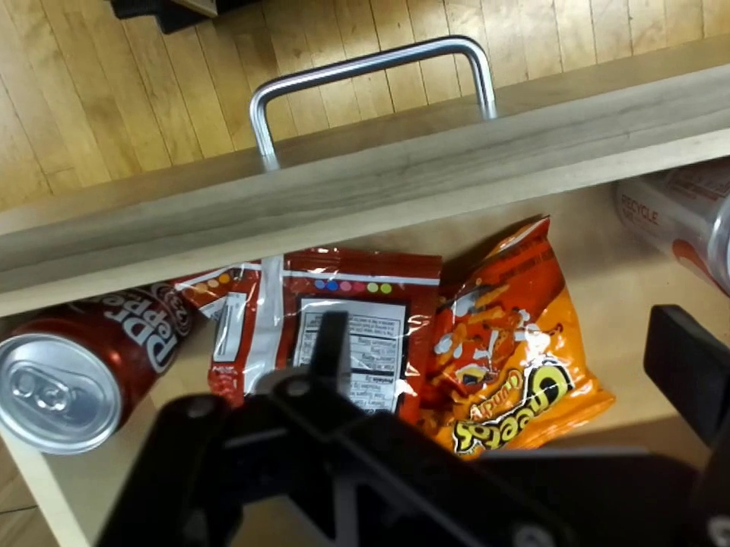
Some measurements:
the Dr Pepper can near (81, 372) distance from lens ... 22.1 cm
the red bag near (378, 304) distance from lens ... 26.7 cm
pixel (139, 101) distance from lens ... 97.0 cm
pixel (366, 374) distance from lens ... 26.7 cm
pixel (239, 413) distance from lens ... 11.6 cm
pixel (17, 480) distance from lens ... 45.2 cm
